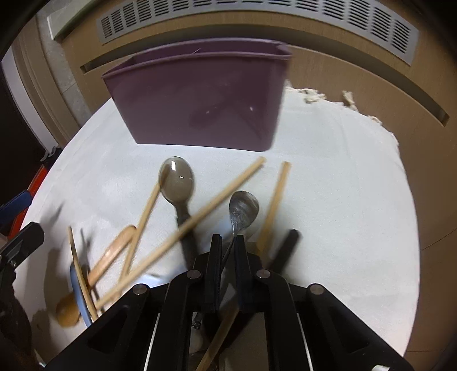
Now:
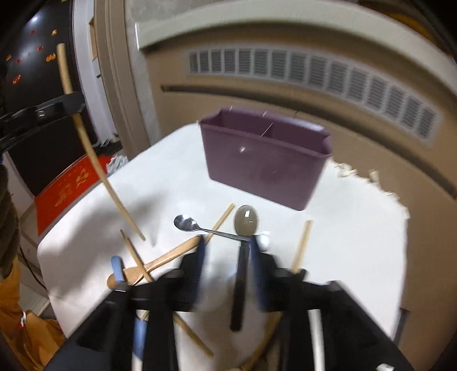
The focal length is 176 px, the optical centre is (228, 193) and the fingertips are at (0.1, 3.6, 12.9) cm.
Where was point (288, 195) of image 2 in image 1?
[244, 133]
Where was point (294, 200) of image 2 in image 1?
[253, 138]
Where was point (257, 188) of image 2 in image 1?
[199, 136]
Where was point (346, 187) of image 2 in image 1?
[319, 114]
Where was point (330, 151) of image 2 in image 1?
[288, 53]
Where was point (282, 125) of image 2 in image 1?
[213, 43]
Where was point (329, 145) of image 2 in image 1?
[285, 50]
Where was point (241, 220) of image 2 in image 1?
[170, 179]
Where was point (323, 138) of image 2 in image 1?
[275, 45]
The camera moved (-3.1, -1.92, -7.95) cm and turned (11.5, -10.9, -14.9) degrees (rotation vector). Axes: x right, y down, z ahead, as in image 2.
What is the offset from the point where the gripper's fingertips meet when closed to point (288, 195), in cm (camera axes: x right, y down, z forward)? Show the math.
In image 1: (244, 133)
Lens distortion: too large to triangulate
Depth ≈ 24.5 cm
Right of the camera ≈ 8.8 cm
Down from the camera ≈ 0.3 cm
From the fingertips = (right, down, depth) - fingertips = (8.8, 0.3, 24.5) - (0.1, 3.6, 12.9) = (8.7, -3.3, 11.6) cm
Would closing now pinch that exact spot? no
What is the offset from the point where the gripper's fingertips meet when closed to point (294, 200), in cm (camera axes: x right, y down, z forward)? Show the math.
In image 1: (253, 138)
Lens distortion: too large to triangulate
Depth ≈ 24.5 cm
Right of the camera ≈ 9.7 cm
Down from the camera ≈ 1.0 cm
From the fingertips = (right, down, depth) - fingertips = (9.7, 1.0, 24.5) - (0.1, 3.6, 12.9) = (9.6, -2.6, 11.6) cm
Would closing now pinch that exact spot? no
